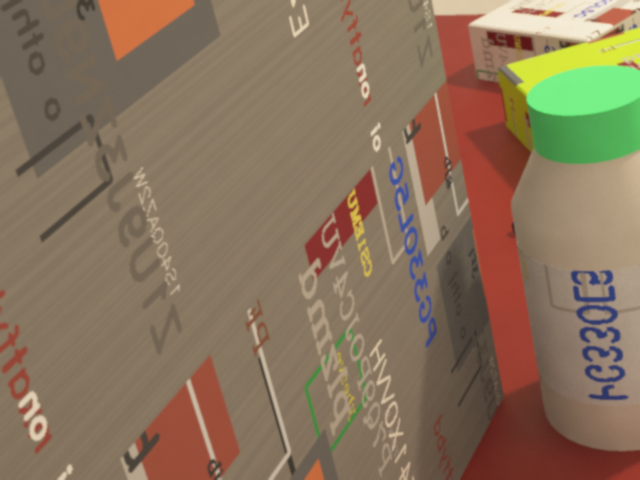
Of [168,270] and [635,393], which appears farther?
[635,393]

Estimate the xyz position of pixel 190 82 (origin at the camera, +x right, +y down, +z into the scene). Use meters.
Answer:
(-0.023, -0.028, 0.220)

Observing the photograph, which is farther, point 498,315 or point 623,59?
point 623,59

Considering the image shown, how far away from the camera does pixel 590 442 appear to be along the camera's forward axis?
0.34 meters

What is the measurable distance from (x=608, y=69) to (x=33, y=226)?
181mm

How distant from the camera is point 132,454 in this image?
209 millimetres

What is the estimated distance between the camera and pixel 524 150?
50.9 centimetres

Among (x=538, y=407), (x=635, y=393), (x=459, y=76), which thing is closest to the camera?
(x=635, y=393)

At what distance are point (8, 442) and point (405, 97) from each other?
148mm

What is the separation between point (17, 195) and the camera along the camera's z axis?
0.598 ft

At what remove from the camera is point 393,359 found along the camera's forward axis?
0.977 ft

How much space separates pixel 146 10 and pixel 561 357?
0.17m

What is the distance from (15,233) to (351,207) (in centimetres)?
10.7

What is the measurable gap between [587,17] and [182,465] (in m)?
0.38

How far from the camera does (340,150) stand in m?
0.27

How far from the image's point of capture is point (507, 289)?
0.42m

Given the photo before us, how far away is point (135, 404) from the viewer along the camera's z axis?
20.9 centimetres

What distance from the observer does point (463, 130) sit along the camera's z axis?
1.769ft

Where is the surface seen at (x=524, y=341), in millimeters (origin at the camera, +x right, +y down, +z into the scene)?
(63, 31, 390)

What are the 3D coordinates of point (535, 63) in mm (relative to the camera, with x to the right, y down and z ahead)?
(88, -72, 514)

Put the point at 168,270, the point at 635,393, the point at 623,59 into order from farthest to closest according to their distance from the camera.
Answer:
the point at 623,59 → the point at 635,393 → the point at 168,270

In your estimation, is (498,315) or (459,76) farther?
(459,76)

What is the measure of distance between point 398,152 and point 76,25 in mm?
119
